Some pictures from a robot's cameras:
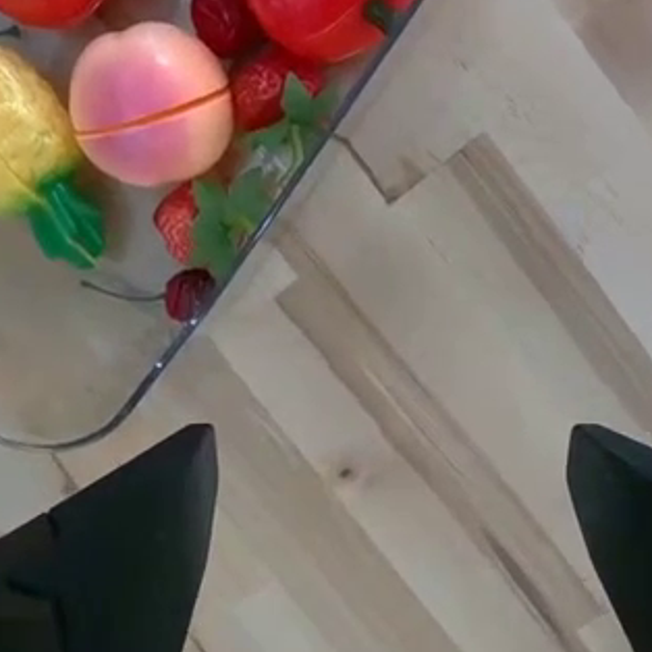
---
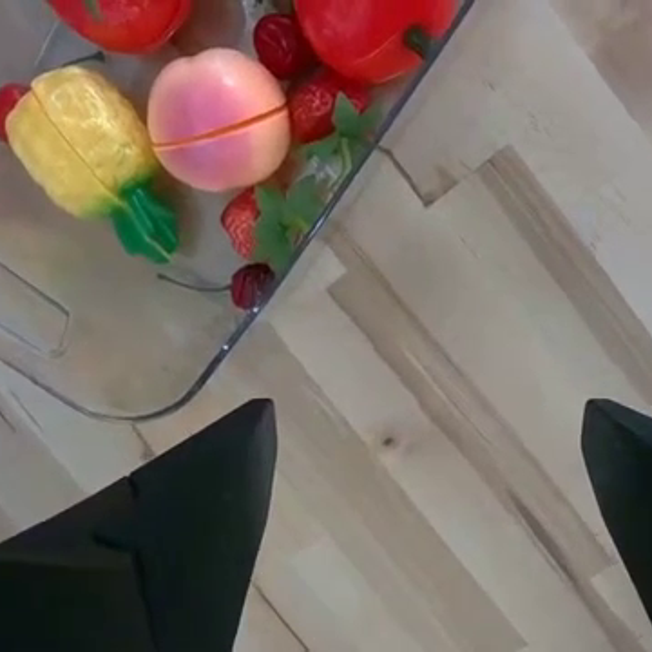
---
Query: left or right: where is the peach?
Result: left
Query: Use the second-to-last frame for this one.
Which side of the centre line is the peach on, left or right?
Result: left
